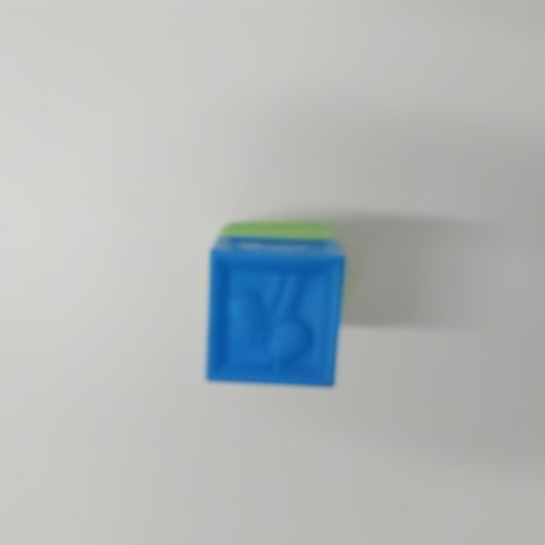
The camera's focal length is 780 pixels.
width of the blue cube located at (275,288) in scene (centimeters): 5.3
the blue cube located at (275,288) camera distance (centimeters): 31.3
